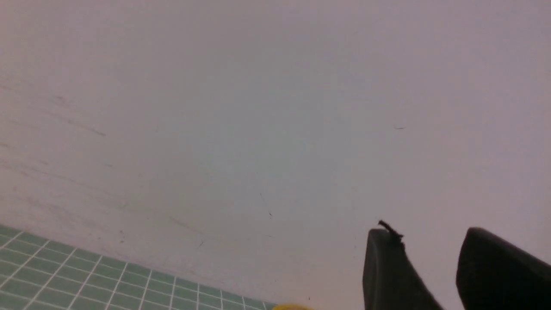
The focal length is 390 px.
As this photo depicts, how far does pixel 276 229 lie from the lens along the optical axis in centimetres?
63.4

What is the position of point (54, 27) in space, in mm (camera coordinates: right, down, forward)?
(-292, -173, 511)

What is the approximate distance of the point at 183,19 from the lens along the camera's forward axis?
0.523 m

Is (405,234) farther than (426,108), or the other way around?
(405,234)

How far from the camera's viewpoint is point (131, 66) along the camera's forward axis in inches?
21.12

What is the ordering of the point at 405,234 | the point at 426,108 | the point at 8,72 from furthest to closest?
the point at 405,234 → the point at 426,108 → the point at 8,72

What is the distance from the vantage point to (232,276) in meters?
0.654

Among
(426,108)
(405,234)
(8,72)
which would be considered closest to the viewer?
(8,72)

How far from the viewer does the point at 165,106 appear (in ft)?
1.831

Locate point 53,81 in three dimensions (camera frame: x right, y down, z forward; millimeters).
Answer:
(-306, -107, 532)

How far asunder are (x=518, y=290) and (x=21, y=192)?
648 mm

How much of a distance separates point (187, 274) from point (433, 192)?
0.428 meters

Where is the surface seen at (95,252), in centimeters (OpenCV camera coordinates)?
(-29.1, 14.7, 62.4)

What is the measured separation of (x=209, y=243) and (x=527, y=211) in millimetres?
543

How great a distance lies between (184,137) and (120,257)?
228 millimetres

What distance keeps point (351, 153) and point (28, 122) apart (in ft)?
1.544

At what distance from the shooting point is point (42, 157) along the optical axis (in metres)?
0.562

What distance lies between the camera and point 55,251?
1.932 ft

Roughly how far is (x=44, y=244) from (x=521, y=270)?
25.84 inches

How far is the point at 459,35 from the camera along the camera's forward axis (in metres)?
0.574

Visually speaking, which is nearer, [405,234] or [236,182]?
[236,182]

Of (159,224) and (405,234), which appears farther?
(405,234)

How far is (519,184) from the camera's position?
654mm
